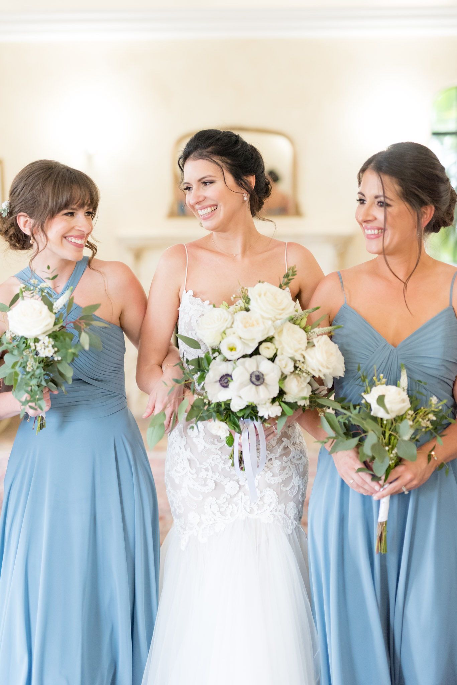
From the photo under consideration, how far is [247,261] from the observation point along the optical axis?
7.64ft

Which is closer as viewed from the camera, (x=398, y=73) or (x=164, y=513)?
(x=164, y=513)

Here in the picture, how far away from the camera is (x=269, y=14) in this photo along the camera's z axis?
24.5 feet

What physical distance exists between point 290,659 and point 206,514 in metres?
0.57

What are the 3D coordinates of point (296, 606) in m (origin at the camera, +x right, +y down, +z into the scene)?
(0.24, 0.94, 2.07)

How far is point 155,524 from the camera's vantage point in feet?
7.54

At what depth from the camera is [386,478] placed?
1.79 metres

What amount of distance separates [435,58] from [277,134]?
233 centimetres

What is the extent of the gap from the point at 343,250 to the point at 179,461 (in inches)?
244

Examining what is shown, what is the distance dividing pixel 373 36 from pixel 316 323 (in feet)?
24.1

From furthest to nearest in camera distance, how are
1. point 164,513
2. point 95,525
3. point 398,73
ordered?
point 398,73 → point 164,513 → point 95,525

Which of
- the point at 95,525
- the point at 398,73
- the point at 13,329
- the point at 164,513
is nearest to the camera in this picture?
the point at 13,329

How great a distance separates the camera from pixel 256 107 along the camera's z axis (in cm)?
782

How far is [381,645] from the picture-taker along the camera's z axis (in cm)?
183

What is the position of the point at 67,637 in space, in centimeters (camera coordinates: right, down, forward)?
(-57, 105, 206)

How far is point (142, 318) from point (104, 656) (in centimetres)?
126

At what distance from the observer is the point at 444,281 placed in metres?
2.03

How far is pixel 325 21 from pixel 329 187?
2101 mm

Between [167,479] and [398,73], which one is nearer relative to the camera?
[167,479]

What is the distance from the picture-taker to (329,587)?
6.35ft

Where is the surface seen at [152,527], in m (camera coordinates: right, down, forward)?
(-0.30, 0.72, 2.27)

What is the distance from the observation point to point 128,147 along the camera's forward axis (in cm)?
794

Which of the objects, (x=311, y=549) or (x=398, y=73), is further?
(x=398, y=73)
